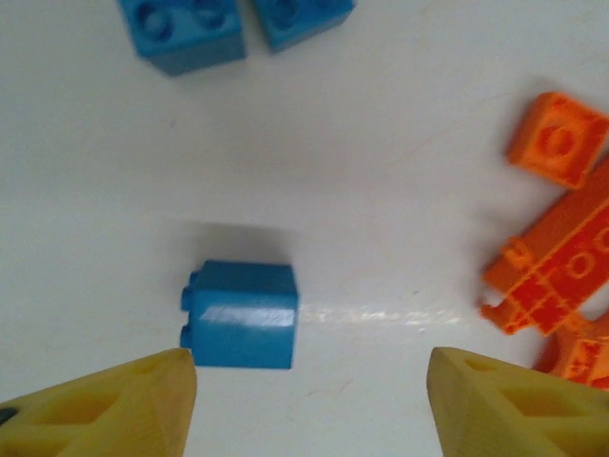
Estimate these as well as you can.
Is the blue lego at (242, 305) rightward of where the gripper currently is? Write 1 for yes and 0 for no.
0

Please state the horizontal and vertical adjustment that aligns the gripper's axis with the small blue brick at (290, 21). Report lengths in cm.
left 0.7 / up 8.0

what is distance of the small blue brick at (290, 21) to the camera
Report lengths in cm. Just the number.
12.5

Say the depth of the blue lego at (242, 305). Report lengths in cm. Just the number.
13.4

